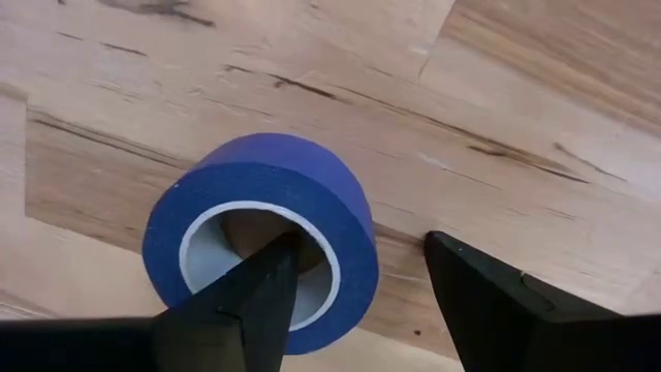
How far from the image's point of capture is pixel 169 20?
86mm

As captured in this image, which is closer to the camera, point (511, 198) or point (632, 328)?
point (632, 328)

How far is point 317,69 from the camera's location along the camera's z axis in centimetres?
9.0

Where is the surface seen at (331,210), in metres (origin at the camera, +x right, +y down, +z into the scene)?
(-0.001, 0.006, 0.080)

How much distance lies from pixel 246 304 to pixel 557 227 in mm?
99

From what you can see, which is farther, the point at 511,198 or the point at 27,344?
the point at 511,198

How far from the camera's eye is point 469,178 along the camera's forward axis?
10.1 cm

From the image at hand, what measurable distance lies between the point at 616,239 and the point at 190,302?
0.415ft

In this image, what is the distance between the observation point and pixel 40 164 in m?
0.104

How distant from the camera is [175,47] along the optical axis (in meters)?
0.089

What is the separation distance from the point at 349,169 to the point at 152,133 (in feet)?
0.197

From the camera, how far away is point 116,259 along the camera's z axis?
0.385 ft

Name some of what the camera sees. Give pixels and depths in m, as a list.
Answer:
- blue tape roll (262, 233): 0.107 m

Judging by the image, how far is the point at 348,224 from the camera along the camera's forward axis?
3.21 inches

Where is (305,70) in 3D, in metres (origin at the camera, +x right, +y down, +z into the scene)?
(-0.009, -0.031, 0.090)

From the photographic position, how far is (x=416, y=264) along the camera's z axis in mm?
113

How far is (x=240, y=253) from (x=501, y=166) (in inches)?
3.42

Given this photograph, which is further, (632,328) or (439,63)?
(439,63)
